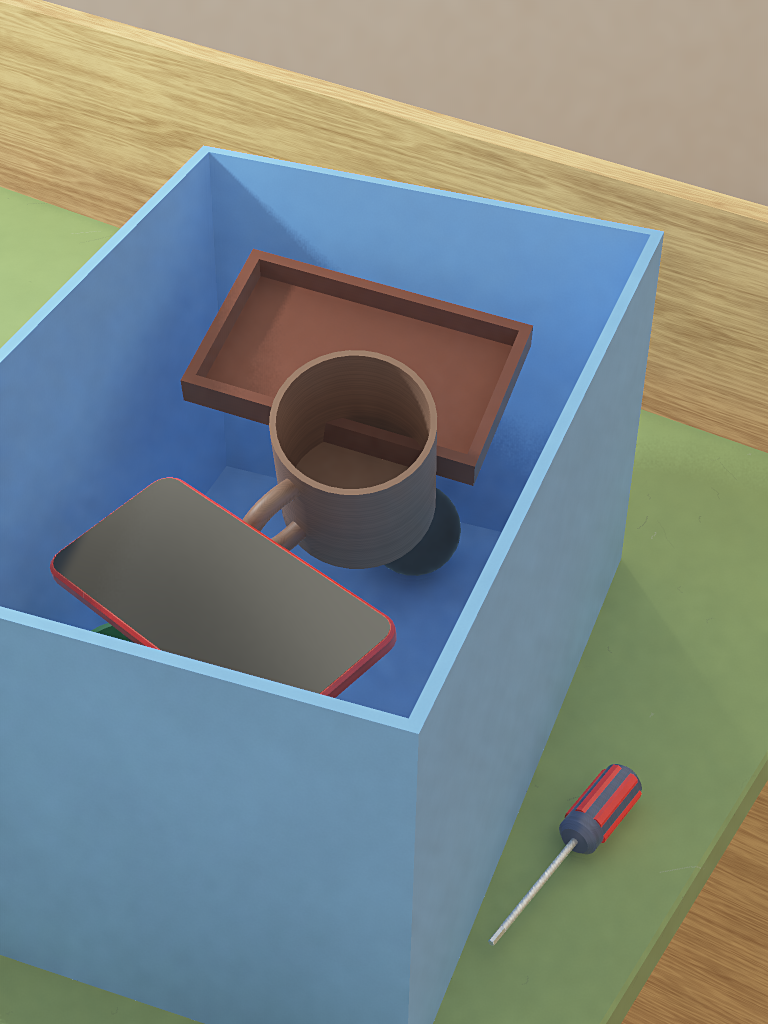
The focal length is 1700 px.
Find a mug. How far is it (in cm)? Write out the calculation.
Pixel: (350, 513)
Endpoints: (327, 562), (379, 353)
Span in pixels = √((379 - 327)² + (562 - 353)²) = 215 px
True span ≈ 10.6 cm
Depth = focal length · true span / span in pixels = 1700 · 10.6 / 215 = 83.8 cm
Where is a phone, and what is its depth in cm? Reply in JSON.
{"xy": [221, 593], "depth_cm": 73.4}
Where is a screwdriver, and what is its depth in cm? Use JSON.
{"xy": [587, 824], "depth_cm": 82.0}
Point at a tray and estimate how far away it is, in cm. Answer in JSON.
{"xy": [366, 315], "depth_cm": 89.8}
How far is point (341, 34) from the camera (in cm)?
295.0
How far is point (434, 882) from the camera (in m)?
0.68
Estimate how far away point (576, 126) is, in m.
3.10
